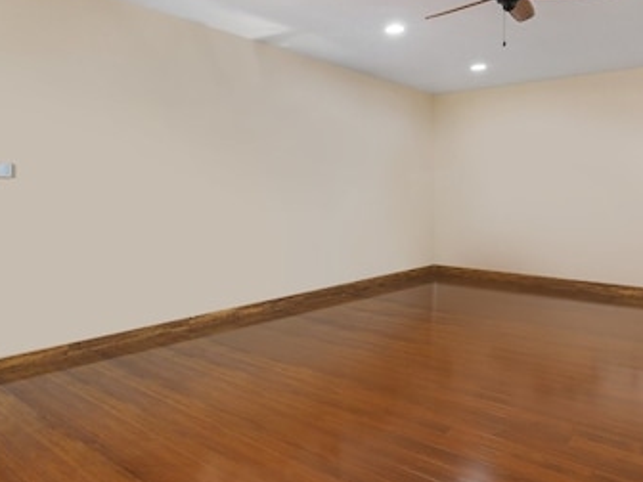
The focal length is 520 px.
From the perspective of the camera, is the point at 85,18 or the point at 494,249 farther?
the point at 494,249

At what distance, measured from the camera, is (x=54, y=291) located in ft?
11.8

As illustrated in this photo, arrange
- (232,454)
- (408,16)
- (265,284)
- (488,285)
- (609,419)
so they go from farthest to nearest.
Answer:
(488,285), (265,284), (408,16), (609,419), (232,454)

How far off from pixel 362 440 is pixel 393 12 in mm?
3278

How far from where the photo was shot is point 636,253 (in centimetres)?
649

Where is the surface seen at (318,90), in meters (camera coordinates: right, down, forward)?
(-0.05, -1.72, 5.82)

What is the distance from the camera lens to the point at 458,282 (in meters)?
7.34

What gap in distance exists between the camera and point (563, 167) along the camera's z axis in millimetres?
6908

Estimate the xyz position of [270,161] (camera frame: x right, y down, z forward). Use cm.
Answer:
(-54, -83, 526)

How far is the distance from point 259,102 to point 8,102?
2.37m

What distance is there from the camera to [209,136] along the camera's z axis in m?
4.61

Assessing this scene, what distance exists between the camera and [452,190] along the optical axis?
309 inches

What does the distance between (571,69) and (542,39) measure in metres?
1.58

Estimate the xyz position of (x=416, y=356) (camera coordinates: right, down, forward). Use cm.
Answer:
(68, 83, 400)

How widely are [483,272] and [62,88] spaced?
19.6ft

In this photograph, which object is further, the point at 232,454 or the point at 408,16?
the point at 408,16

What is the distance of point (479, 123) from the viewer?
7.53m

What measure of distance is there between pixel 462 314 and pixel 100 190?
11.8 feet

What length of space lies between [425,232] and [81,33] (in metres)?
5.53

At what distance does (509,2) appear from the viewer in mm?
3256

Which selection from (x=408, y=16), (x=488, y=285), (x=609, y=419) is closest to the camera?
(x=609, y=419)

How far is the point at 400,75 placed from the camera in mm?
6593

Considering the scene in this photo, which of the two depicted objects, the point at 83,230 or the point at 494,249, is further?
the point at 494,249
